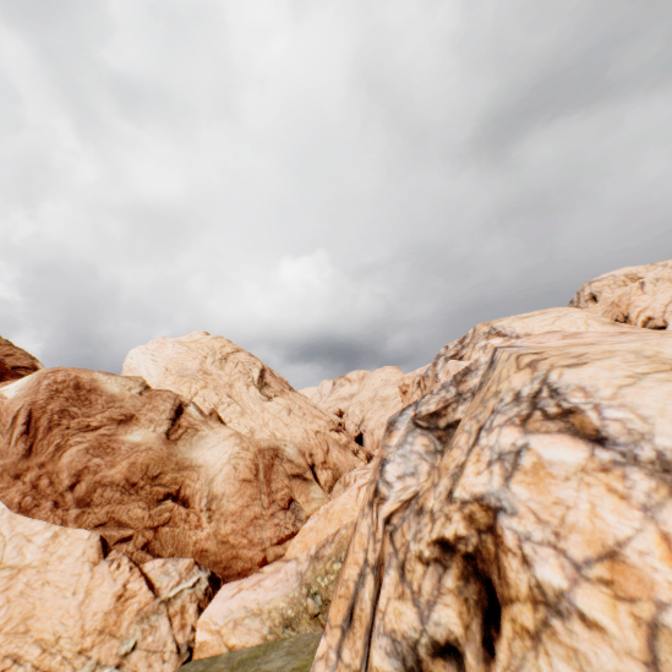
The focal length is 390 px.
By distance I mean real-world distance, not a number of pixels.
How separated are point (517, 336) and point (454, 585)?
85.7 ft

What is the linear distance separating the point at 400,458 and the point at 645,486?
5.44 metres

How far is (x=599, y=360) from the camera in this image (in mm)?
5993

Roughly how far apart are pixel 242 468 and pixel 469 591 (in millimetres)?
16973

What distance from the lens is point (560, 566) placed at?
14.3ft

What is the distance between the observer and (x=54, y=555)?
52.2ft

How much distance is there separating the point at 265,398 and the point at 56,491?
1442 cm

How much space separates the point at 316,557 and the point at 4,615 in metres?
11.4

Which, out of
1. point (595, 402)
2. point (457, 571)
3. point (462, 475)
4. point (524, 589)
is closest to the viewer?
point (524, 589)

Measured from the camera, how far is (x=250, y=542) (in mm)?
19325

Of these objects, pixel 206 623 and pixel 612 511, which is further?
pixel 206 623

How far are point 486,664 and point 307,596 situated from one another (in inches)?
476

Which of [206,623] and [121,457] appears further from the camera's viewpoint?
[121,457]

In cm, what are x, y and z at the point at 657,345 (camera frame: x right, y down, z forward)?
(489, 17, 608)

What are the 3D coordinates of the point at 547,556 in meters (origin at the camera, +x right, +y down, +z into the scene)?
(2.44, 2.56, 4.51)

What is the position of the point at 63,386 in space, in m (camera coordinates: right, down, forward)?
(-14.16, 2.67, 19.89)

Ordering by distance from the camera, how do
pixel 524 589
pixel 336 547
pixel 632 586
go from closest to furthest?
pixel 632 586, pixel 524 589, pixel 336 547

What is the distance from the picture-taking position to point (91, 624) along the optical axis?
13.8 meters

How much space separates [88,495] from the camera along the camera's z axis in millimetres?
17578

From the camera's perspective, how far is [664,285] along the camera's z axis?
36595 mm

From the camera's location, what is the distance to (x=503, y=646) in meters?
4.64

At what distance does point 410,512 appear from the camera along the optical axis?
673 centimetres

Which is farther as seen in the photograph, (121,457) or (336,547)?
(121,457)
